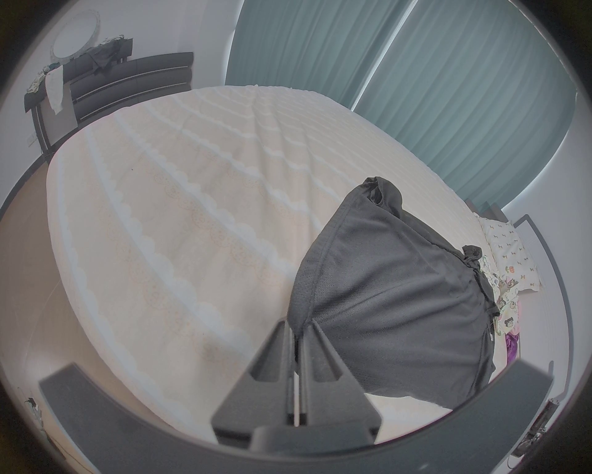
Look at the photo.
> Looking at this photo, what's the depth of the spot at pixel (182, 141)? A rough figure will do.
20cm
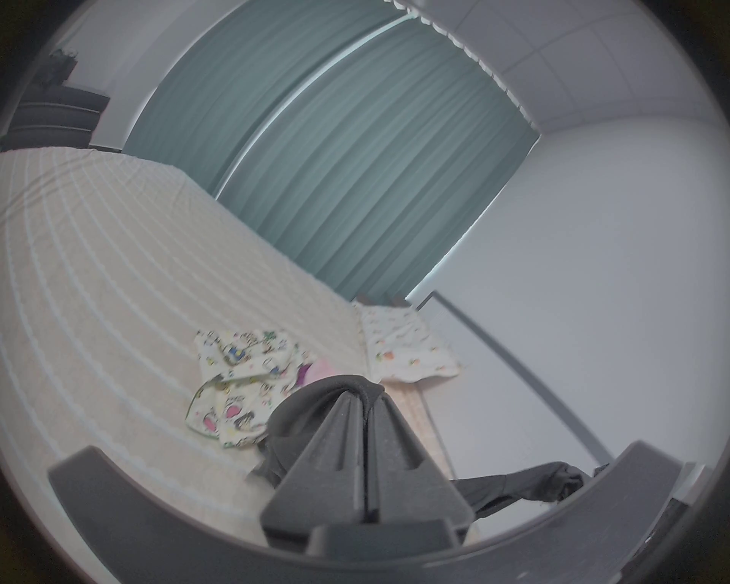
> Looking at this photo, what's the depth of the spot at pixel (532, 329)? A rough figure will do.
64cm
